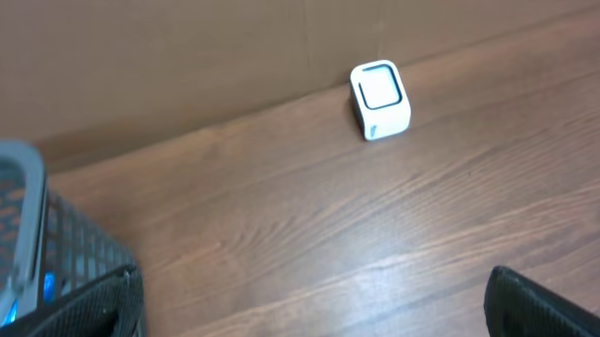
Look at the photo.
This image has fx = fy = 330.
1. How far does point (351, 291) lie from the point of view of this shot? [centimeters] Round it. Number only.
50
2. How far into the scene is point (389, 187), counting from the camera? [centimeters] Round it. Number only.
58
3. From this vantage point, how far off is point (169, 230)? [centimeters] Round it. Number only.
59
4. How far into the scene is point (507, 31), counting from the camera? [centimeters] Round it. Number only.
73
5. Say whether point (82, 224) is located less than 60 centimetres from the camera that shot this.
yes
6. Judge whether point (559, 314) lies more than 10 centimetres away from the camera.
no
7. Please compute the straight-line distance between point (211, 159) and point (559, 314). [centimeters] Round it. Number only.
63
